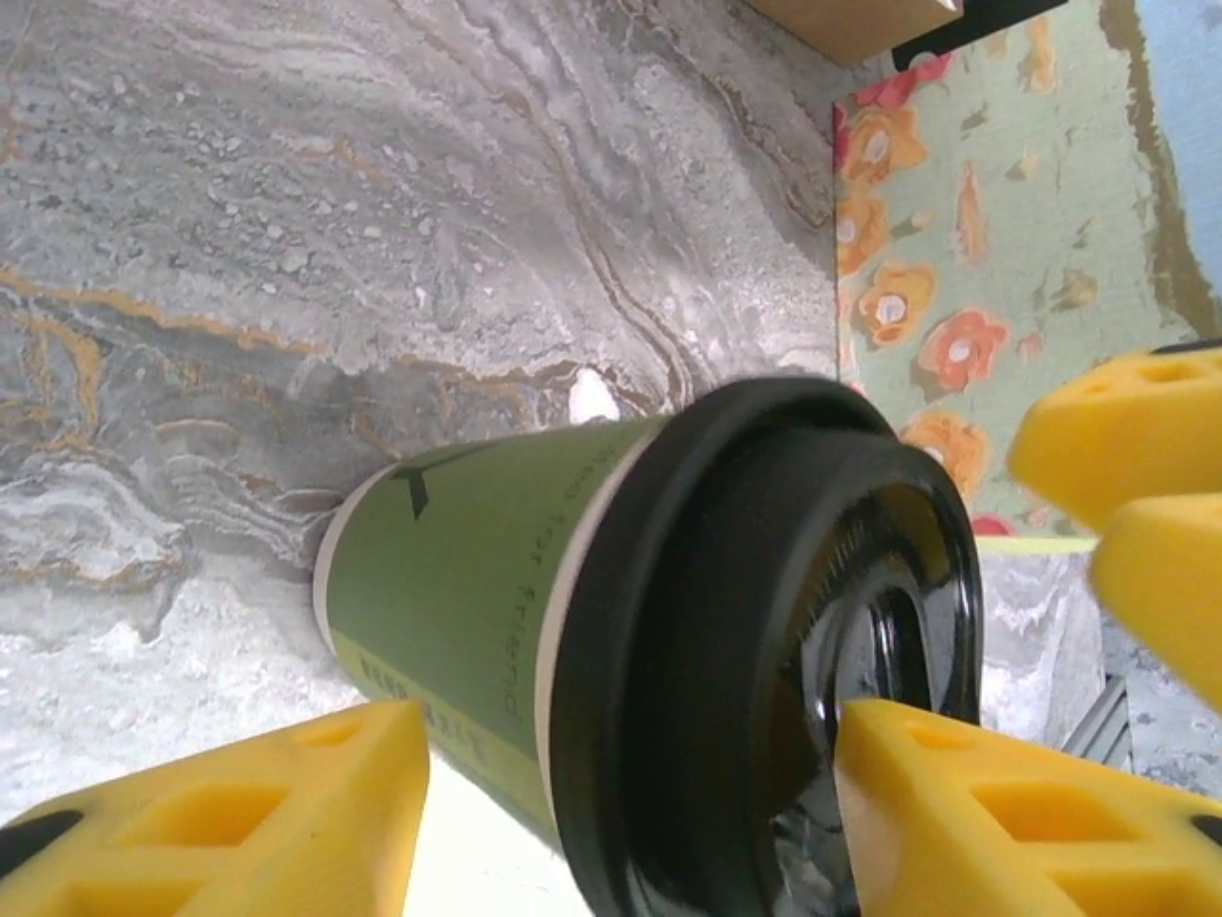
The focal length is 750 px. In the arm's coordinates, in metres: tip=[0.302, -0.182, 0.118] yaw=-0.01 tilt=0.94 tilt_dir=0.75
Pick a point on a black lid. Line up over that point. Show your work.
Black lid: at (764, 650)
Spot straight below the gripper: (630, 741)
Gap right in the image ≈ 0.001 m
Gap up in the image ≈ 0.012 m
Image right, in the arm's axes = (cos(yaw), sin(yaw)) = (cos(-0.01), sin(-0.01)) = (1.000, -0.010)
Image up, in the arm's axes = (-sin(yaw), cos(yaw)) = (0.010, 1.000)
Move = gap right × image right + gap up × image up = 0.001 × (1.000, -0.010) + 0.012 × (0.010, 1.000) = (0.001, 0.012) m
Target = tip + move = (0.302, -0.182) + (0.001, 0.012) = (0.303, -0.170) m
Distance to move = √(0.001² + 0.012²) = 0.012 m
Lined up before moving (within 0.02 m)? 0.012 < 0.02, so yes
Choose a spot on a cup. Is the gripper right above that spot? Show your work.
Cup: at (478, 612)
Spot straight below the gripper: (630, 741)
Gap right in the image ≈ -0.006 m
Gap up in the image ≈ 0.015 m
Image right, in the arm's axes = (cos(yaw), sin(yaw)) = (cos(-0.01), sin(-0.01)) = (1.000, -0.010)
Image up, in the arm's axes = (-sin(yaw), cos(yaw)) = (0.010, 1.000)
Move = gap right × image right + gap up × image up = -0.006 × (1.000, -0.010) + 0.015 × (0.010, 1.000) = (-0.006, 0.015) m
Target = tip + move = (0.302, -0.182) + (-0.006, 0.015) = (0.296, -0.167) m
Distance to move = √((-0.006)² + 0.015²) = 0.016 m
Lined up (within 0.02 m)? 0.016 < 0.02, so yes
